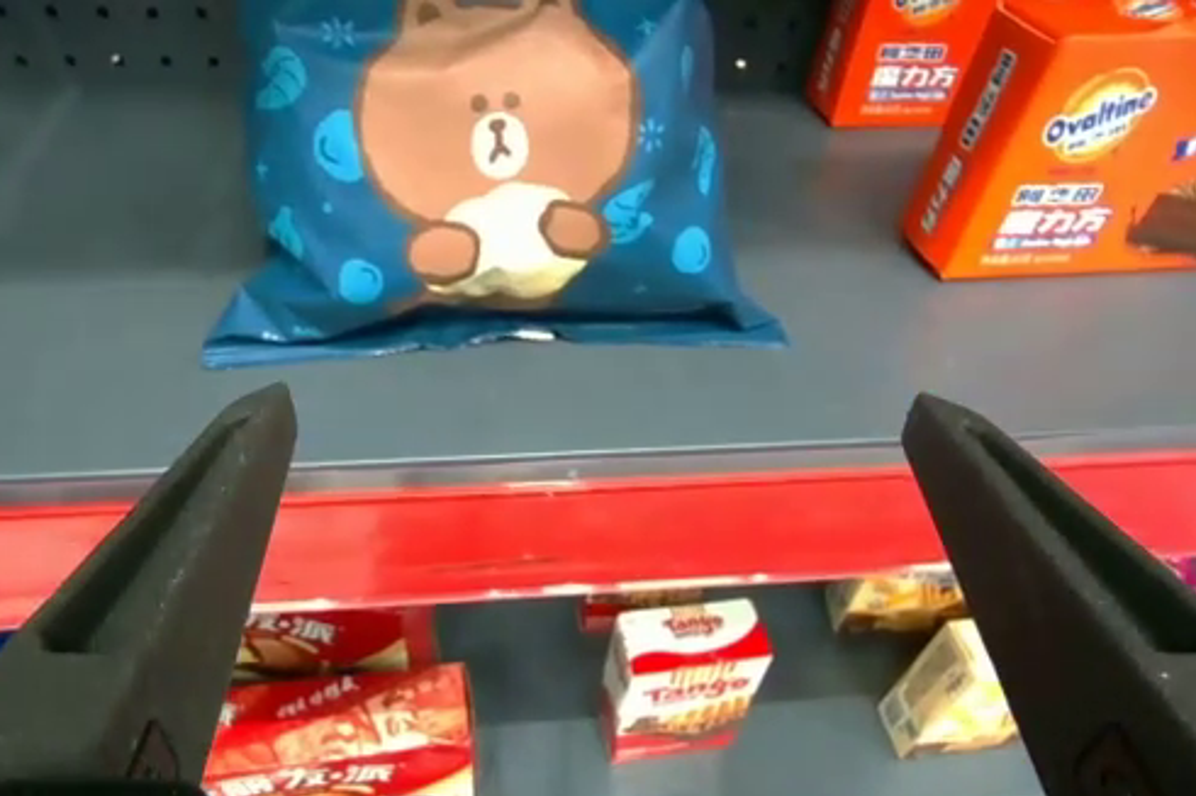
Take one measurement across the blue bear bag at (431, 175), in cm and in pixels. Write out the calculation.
Actual size ~ 16.0 cm
Edges: (254, 183), (722, 164)
Apparent size = sqrt((722 - 254)**2 + (183 - 164)**2) = 468 px
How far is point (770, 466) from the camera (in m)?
0.261
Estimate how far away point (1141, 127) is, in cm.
29.5
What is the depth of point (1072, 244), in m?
0.330
